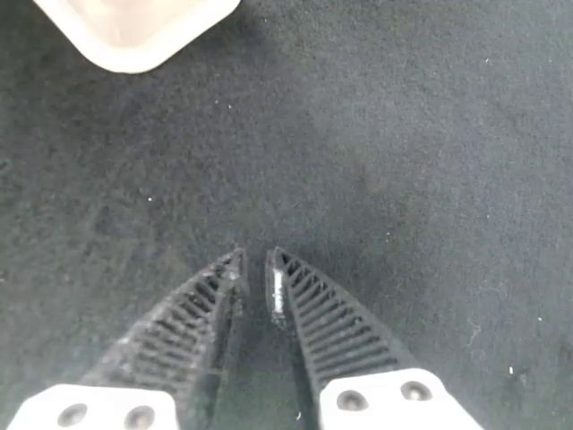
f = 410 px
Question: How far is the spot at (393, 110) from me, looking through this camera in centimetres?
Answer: roughly 18.6 centimeters

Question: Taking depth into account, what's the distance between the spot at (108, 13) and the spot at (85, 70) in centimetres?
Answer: roughly 2.3 centimeters

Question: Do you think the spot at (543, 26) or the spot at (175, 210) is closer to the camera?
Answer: the spot at (175, 210)

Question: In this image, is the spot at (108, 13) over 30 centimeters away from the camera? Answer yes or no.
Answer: no

